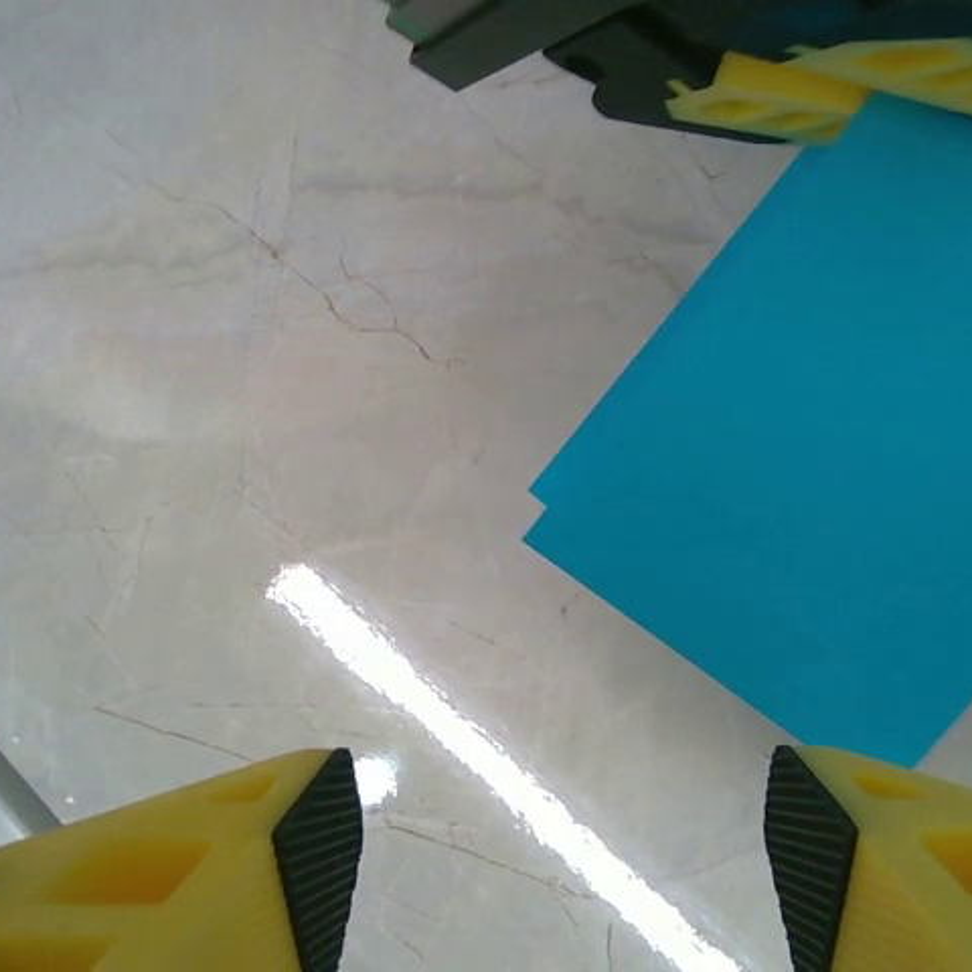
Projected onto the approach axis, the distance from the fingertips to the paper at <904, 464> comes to 7.6cm.
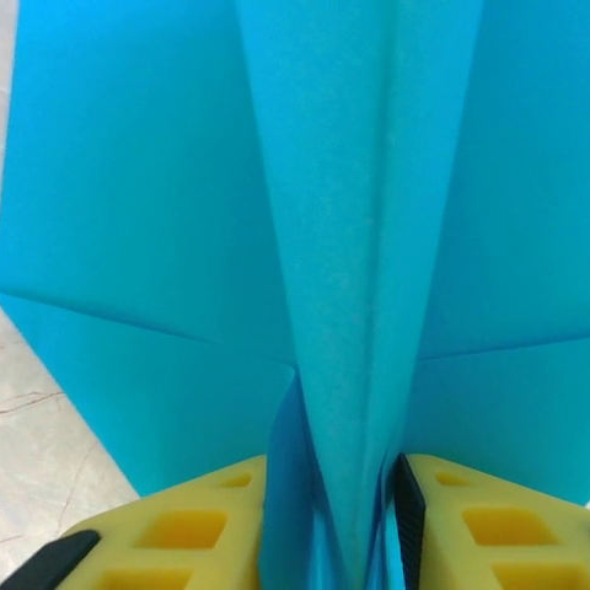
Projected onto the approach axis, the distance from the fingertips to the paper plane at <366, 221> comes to 0.7cm.
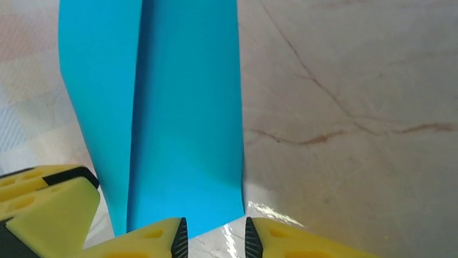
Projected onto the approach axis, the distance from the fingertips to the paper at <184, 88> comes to 2.4cm.
